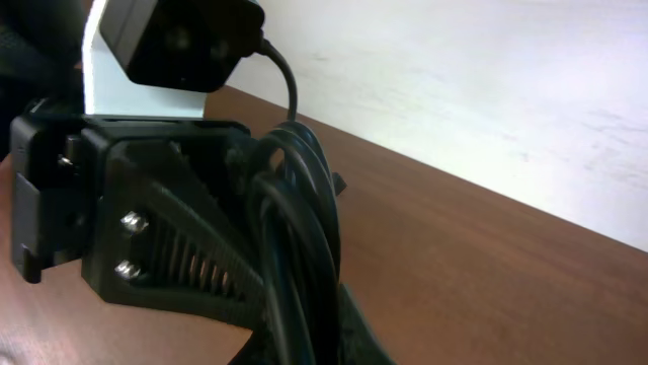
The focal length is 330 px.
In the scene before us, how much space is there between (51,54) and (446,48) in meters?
0.544

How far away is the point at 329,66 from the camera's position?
73.4 centimetres

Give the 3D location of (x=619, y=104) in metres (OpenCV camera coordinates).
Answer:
(0.405, -0.103, 0.444)

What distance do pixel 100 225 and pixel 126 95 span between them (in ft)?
0.199

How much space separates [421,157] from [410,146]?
3.4 centimetres

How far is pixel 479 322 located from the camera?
459 millimetres

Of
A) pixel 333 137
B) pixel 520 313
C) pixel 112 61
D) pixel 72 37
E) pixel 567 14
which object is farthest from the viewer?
pixel 333 137

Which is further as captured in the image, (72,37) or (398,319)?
(398,319)

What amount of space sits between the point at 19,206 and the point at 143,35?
0.240 feet

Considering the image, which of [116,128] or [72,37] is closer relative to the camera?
[116,128]

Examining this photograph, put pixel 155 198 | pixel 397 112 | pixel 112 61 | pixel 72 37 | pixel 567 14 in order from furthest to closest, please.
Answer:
pixel 397 112, pixel 567 14, pixel 72 37, pixel 112 61, pixel 155 198

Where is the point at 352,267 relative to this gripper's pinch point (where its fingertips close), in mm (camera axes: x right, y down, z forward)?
(51, 106, 442)

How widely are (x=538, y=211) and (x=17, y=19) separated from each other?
70.9 cm

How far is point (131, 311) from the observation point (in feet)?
1.645

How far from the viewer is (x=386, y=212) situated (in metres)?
0.619

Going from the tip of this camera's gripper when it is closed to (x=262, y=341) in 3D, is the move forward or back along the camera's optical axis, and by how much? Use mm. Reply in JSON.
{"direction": "back", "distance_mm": 32}

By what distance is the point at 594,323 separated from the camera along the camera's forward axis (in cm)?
44.9

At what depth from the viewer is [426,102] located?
0.629 meters

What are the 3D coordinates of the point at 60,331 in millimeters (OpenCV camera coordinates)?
(-390, 224, 486)

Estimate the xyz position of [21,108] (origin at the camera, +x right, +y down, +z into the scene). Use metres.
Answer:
(-0.145, -0.035, 0.157)

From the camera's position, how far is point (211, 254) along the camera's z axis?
0.107 meters

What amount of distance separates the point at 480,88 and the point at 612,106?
0.577 feet

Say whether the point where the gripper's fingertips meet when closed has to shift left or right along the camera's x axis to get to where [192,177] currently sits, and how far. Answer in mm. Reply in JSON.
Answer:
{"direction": "left", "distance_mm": 45}

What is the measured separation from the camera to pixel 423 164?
2.330 feet

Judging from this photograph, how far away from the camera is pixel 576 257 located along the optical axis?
0.525 meters

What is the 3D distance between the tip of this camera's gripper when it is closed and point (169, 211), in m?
0.057

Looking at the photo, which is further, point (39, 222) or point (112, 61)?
point (112, 61)
